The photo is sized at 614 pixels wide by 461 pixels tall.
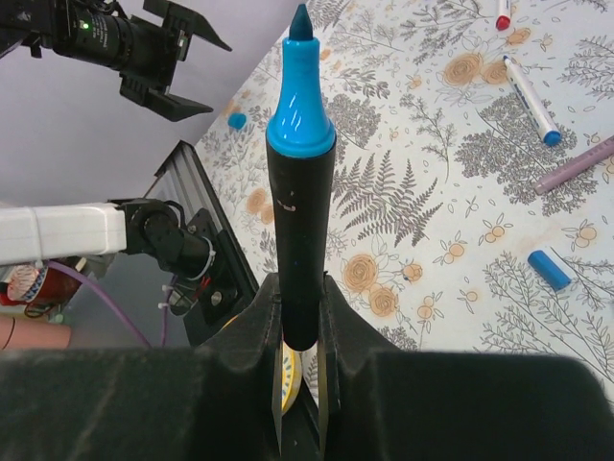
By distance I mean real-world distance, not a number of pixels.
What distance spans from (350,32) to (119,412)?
593 millimetres

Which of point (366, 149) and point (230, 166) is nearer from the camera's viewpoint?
point (366, 149)

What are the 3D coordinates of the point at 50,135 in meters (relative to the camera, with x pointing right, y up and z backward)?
(-0.444, 0.171, -0.644)

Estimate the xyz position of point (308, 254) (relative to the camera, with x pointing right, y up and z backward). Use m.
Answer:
(0.000, -0.006, -0.105)

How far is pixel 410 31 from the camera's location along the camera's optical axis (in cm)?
45.9

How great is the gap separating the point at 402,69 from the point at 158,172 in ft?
1.76

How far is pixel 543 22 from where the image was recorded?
1.150 ft

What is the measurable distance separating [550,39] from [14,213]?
542 millimetres

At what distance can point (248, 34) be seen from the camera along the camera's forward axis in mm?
673

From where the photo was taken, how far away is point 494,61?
370mm

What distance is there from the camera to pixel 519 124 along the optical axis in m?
0.33

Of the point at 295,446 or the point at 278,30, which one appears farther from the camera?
the point at 278,30

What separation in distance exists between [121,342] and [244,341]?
662 millimetres

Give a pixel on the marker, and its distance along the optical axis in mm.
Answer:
[299, 212], 94 mm

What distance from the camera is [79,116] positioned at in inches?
25.37

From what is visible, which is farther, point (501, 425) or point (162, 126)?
point (162, 126)

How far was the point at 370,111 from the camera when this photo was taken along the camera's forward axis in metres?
0.45

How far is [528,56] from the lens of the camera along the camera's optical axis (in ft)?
1.14
